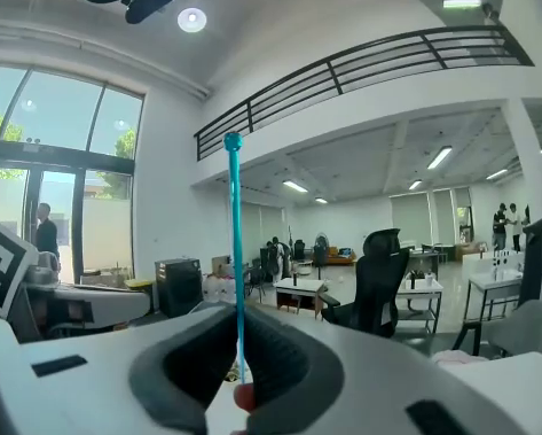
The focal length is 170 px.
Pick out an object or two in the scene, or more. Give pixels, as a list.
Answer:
- stick (236, 251)

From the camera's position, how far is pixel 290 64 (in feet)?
7.993

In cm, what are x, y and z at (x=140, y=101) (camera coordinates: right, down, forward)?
(-265.2, -251.7, 263.0)

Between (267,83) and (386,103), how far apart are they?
6.733 ft

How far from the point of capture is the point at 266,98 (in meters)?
2.579

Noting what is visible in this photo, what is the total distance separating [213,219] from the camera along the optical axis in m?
3.792

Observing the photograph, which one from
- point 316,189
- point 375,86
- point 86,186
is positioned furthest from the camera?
point 316,189

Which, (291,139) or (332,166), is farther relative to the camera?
(332,166)

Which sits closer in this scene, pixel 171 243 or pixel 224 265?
pixel 171 243

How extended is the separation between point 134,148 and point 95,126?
2.788 ft

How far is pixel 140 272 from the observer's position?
2345 millimetres

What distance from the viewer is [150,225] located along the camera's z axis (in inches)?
101.98

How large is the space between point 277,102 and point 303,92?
42.2cm

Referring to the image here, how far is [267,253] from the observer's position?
16.304ft

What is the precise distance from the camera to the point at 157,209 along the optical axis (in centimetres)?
271.7

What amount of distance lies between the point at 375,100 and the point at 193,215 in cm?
351.3

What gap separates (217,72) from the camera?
10.527 feet

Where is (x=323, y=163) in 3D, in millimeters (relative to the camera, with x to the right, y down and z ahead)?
(1062, -1065, 3379)
